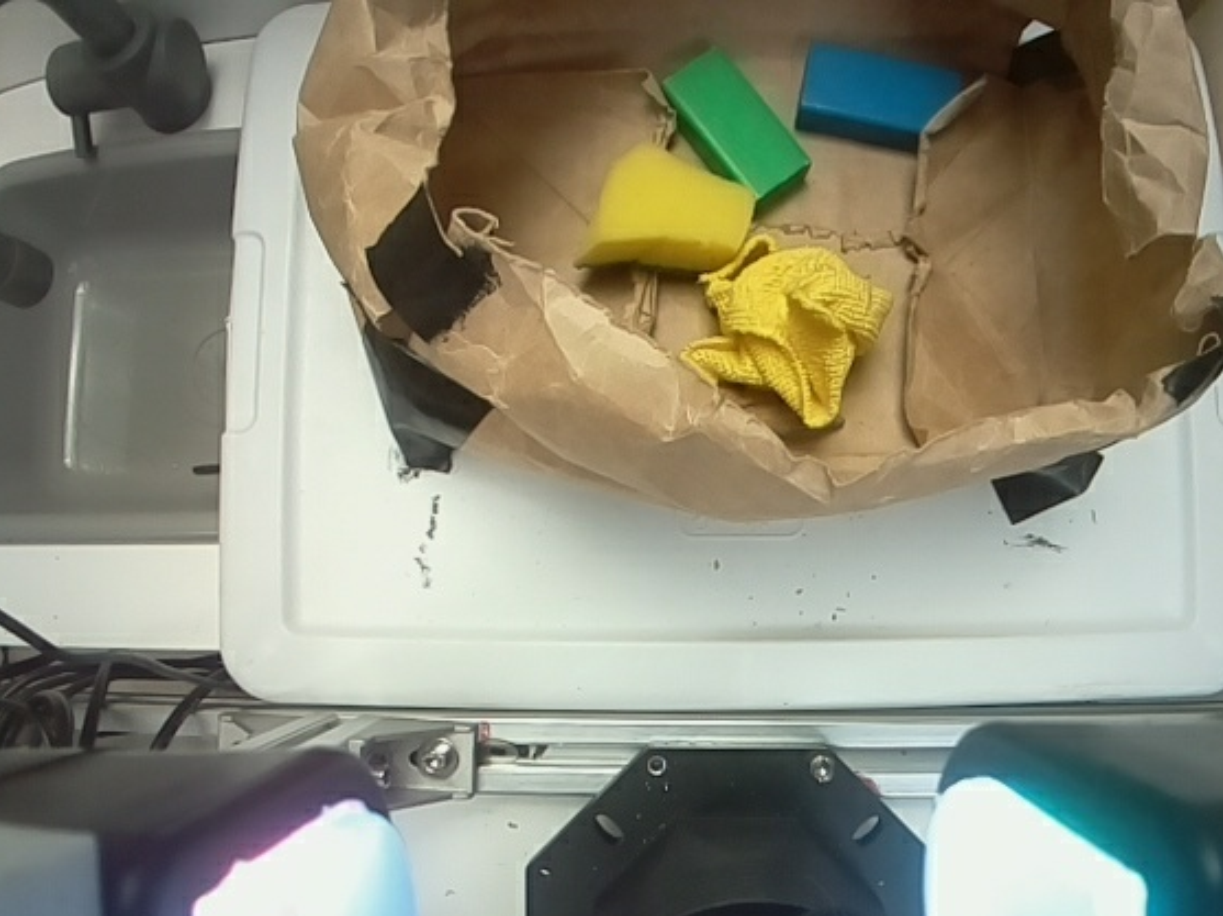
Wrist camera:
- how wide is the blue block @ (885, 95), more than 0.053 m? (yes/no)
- No
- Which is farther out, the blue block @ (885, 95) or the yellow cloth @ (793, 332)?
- That's the blue block.
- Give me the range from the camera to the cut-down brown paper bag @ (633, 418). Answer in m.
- Roughly 0.166 m from the viewpoint.
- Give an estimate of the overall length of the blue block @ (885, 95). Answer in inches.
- Probably 2.2 in.
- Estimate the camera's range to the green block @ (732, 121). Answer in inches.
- 10.9 in.
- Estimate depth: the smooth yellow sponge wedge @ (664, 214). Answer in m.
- Depth: 0.258 m.
